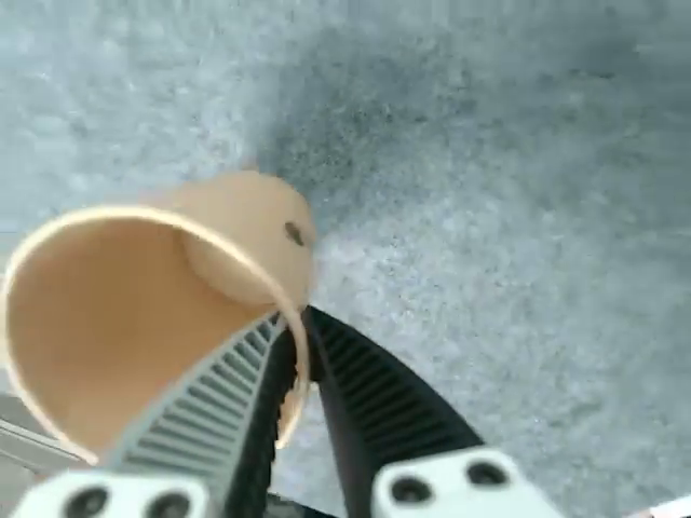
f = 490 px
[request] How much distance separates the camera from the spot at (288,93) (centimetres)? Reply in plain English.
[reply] Approximately 21.1 centimetres.
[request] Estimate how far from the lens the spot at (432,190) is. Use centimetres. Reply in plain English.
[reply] 21.3 centimetres from the camera.
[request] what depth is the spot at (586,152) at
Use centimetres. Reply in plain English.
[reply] 19.9 centimetres or so.
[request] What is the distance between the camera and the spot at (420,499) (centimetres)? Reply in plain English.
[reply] I'd say 7.3 centimetres.
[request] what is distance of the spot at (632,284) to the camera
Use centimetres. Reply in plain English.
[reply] 21.0 centimetres or so.
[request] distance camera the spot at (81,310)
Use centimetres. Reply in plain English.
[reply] Its depth is about 15.2 centimetres.
